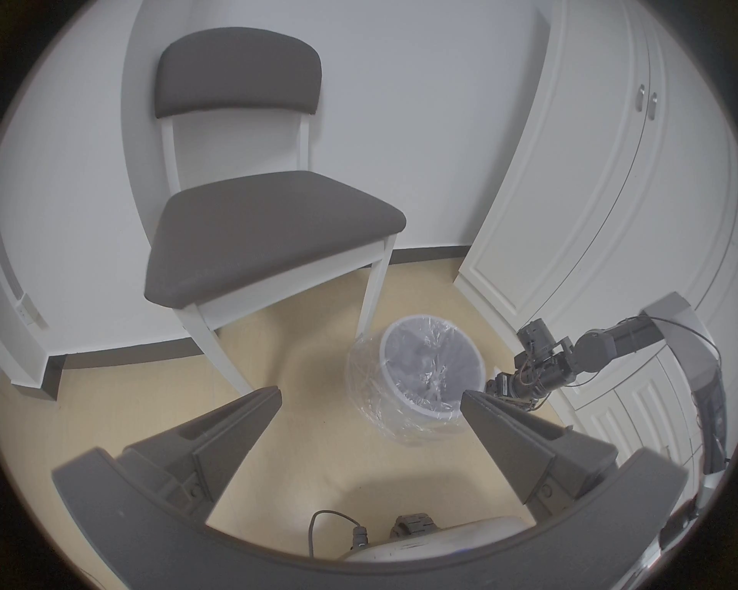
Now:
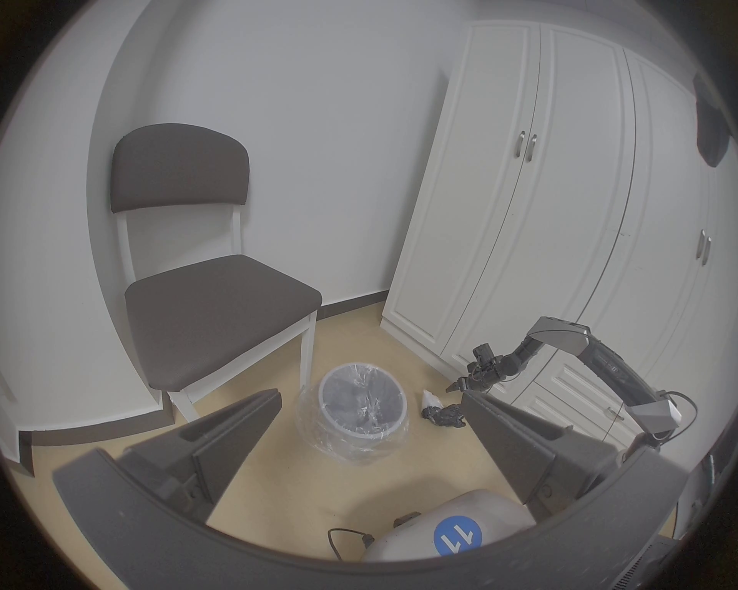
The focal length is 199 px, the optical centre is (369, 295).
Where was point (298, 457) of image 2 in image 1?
[338, 412]
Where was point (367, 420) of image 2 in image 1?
[428, 388]
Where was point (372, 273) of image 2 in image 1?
[456, 221]
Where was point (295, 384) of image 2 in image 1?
[352, 329]
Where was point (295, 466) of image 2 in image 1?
[331, 422]
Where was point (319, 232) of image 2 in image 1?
[401, 161]
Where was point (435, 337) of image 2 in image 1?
[518, 308]
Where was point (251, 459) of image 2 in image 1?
[285, 404]
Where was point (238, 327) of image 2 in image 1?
[286, 232]
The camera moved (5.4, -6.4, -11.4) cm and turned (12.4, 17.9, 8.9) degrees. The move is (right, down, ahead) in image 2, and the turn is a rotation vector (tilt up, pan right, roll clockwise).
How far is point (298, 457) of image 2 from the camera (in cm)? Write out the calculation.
Match in image 1: (338, 412)
Lens distortion: too large to triangulate
Depth: about 46.9 cm
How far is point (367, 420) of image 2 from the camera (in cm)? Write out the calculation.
Match in image 1: (428, 388)
Lens distortion: too large to triangulate
Depth: about 51.2 cm
